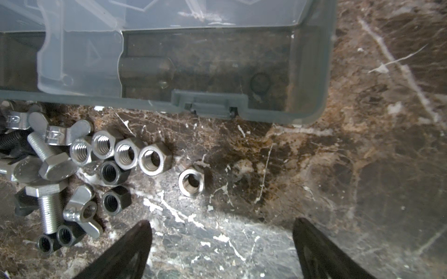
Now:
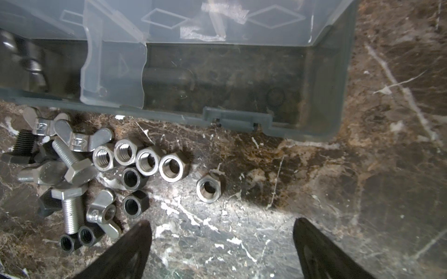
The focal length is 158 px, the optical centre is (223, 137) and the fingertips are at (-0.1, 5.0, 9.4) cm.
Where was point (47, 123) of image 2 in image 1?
[21, 116]
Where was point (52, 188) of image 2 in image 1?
[27, 185]
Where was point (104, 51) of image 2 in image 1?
[69, 36]
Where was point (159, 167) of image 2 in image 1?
[138, 160]
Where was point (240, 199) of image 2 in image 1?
[227, 193]
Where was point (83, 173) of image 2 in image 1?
[59, 168]
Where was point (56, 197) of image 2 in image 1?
[31, 194]
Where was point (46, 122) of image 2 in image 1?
[19, 114]
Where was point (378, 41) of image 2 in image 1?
[373, 14]
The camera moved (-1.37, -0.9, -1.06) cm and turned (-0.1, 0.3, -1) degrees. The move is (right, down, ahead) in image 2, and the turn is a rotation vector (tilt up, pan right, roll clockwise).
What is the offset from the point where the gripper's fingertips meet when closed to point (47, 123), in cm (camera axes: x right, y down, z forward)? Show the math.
Match in image 1: (21, 116)
Lens distortion: small
Without the rotation = (21, 116) rotated by (0.1, -0.3, 1) degrees = (19, 112)
Parallax in x = 19 - 47 = -28 px
Pixels from centre = 19 - 223 = -204 px
Depth = (focal length × move right - pixels from centre × move ahead) / parallax = (158 × (-1.37) - (-204) × (-1.06)) / (-28) = (-216.46 - 216.24) / (-28) = -432.7 / (-28) = 15.5 cm
Right of the camera = (x - centre x) × depth / focal length = (47 - 223) × 15.5 / 158 = -17.3 cm
Down from the camera = (y - centre y) × depth / focal length = (123 - 137) × 15.5 / 158 = -1.4 cm
From the fingertips = (right, down, depth) - fingertips = (-17.3, -1.4, 15.5) - (-0.1, 5.0, 9.4) = (-17.2, -6.4, 6.1) cm
Between the fingers? no
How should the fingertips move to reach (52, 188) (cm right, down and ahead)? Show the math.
Match in image 1: (27, 185)
Lens distortion: small
Without the rotation = (27, 185) rotated by (0.1, -0.3, 1) degrees = (24, 182)
Parallax in x = 24 - 52 = -28 px
Pixels from centre = 24 - 223 = -199 px
Depth = (focal length × move right - pixels from centre × move ahead) / parallax = (158 × (-1.37) - (-199) × (-1.06)) / (-28) = (-216.46 - 210.94) / (-28) = -427.4 / (-28) = 15.3 cm
Right of the camera ≈ -16.6 cm
Down from the camera ≈ 4.6 cm
From the fingertips = (right, down, depth) - fingertips = (-16.6, 4.6, 15.3) - (-0.1, 5.0, 9.4) = (-16.5, -0.4, 5.9) cm
Between the fingers? no
